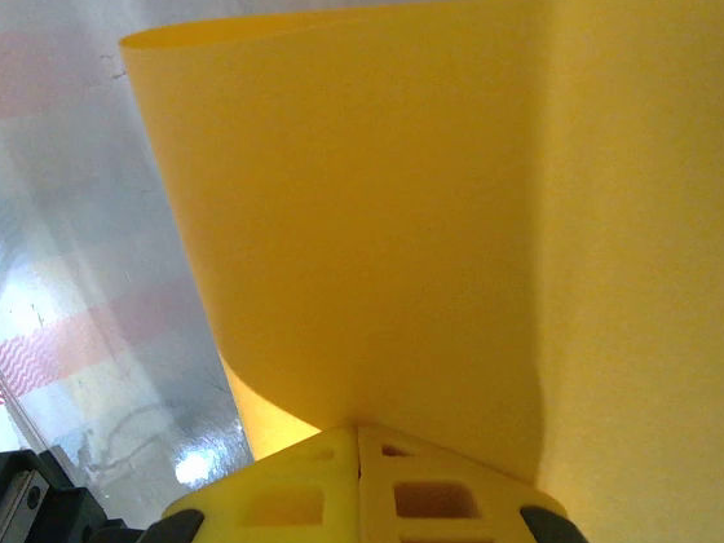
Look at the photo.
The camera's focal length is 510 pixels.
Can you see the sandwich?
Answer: no
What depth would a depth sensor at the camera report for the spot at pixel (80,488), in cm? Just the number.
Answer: 16.0
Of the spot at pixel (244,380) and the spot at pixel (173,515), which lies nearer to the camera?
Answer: spot at pixel (173,515)
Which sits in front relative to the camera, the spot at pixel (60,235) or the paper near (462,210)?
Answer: paper near (462,210)
